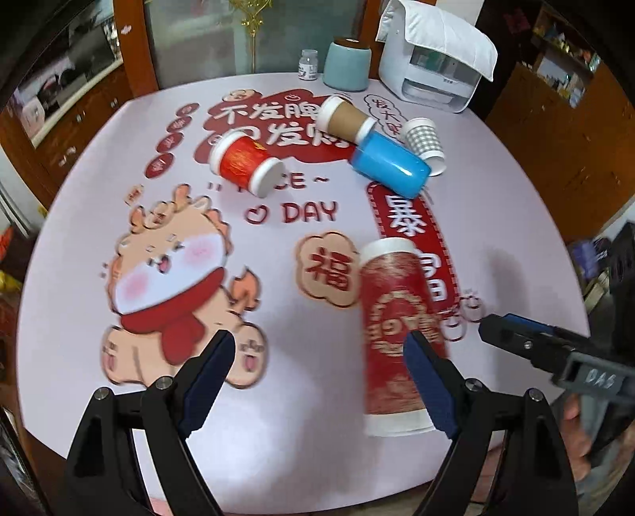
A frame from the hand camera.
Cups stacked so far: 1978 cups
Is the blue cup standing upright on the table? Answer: No, it's on its side.
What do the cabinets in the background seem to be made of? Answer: Wood
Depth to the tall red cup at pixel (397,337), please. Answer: 17.8 centimeters
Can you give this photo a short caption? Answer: Robot grippers reach over a round table with a cartoon print and assorted cups.
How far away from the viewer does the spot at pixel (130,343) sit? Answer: 20.8 centimeters
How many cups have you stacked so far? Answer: 1978 cups
